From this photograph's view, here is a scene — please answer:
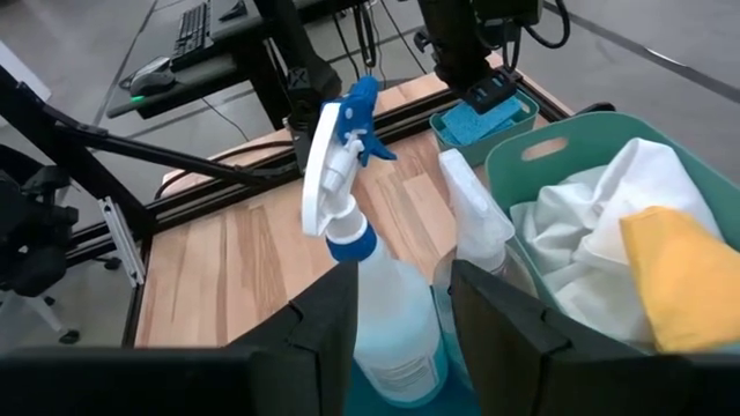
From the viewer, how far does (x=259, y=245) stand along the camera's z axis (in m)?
0.606

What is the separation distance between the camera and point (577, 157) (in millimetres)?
474

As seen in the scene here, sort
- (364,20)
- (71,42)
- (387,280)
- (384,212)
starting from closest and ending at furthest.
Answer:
1. (387,280)
2. (384,212)
3. (364,20)
4. (71,42)

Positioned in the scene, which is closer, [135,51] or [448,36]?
[448,36]

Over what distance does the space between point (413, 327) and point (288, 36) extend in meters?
0.447

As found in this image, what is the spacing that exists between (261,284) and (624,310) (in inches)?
17.67

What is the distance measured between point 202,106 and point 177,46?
1953 mm

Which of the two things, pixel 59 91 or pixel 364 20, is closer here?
pixel 364 20

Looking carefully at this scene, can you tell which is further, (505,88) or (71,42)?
(71,42)

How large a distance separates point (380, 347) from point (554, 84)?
7.198 ft

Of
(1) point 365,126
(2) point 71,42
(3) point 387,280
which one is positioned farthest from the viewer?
(2) point 71,42

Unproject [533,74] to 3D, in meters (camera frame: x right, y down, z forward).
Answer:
(0.948, -0.791, 2.174)

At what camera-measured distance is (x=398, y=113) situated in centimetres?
72.2

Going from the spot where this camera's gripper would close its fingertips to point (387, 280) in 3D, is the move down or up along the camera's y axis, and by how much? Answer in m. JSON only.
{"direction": "down", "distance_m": 0.031}

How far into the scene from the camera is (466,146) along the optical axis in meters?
0.564

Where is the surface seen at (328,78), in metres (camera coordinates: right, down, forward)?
(-0.066, -0.210, 0.593)

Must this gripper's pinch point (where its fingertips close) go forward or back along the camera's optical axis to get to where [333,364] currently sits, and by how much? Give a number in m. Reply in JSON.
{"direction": "back", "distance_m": 0.039}

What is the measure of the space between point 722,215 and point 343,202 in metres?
0.373

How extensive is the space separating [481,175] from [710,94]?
1.883 meters

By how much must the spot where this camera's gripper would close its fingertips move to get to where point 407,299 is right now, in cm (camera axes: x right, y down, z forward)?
(1.8, 5.1, 18.1)

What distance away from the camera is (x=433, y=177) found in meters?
0.612

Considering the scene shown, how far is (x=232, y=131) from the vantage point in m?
2.526

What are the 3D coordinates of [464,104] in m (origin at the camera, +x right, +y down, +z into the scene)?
(0.147, -0.167, 0.591)

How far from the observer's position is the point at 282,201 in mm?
663

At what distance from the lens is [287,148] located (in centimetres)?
76.0

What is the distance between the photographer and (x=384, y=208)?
1.947ft

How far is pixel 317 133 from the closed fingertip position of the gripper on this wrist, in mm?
120
